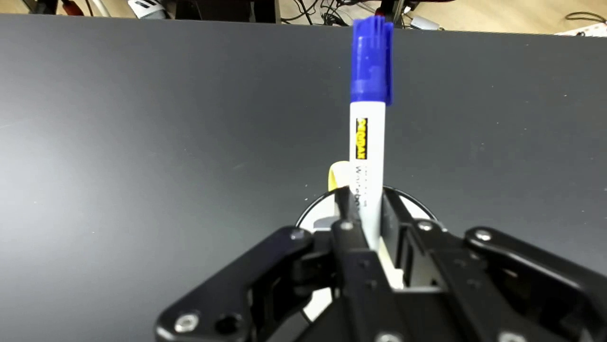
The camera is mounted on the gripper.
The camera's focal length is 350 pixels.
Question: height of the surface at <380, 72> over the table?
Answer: about 6.6 inches

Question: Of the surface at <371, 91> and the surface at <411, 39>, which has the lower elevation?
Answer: the surface at <411, 39>

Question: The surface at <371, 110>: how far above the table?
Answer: about 6.3 inches

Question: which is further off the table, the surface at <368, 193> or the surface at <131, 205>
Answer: the surface at <368, 193>

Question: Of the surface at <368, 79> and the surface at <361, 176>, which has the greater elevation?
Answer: the surface at <368, 79>

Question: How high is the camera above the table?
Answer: about 11.2 inches

